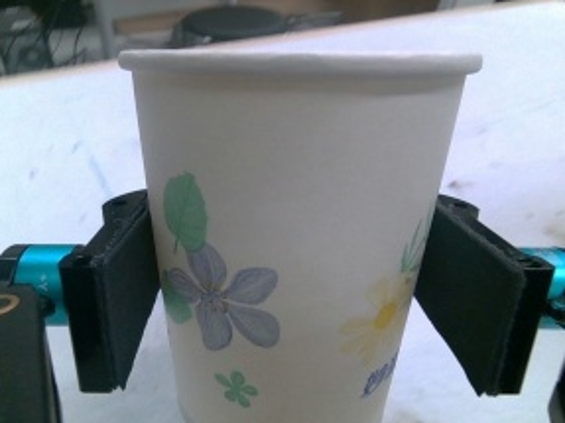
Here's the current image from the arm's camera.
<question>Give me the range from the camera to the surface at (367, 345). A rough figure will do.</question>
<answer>0.09 meters</answer>
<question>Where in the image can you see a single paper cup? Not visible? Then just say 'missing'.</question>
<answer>(292, 225)</answer>
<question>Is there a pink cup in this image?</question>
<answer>No</answer>
